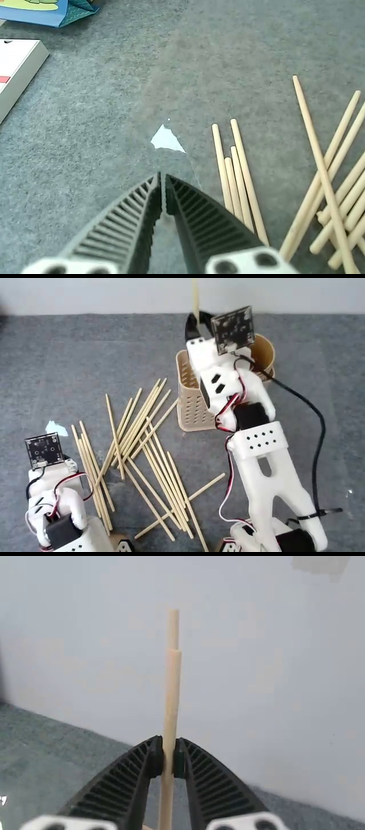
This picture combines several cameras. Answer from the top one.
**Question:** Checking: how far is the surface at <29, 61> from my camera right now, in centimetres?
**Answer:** 32.0cm.

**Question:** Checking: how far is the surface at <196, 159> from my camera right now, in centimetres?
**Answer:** 22.7cm.

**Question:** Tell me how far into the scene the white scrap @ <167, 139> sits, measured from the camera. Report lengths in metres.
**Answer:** 0.244m.

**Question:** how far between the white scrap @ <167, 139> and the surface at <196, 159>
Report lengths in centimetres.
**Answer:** 3.6cm.

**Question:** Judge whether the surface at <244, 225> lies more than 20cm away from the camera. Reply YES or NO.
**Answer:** NO.

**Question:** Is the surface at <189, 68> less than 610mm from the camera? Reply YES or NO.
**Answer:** YES.

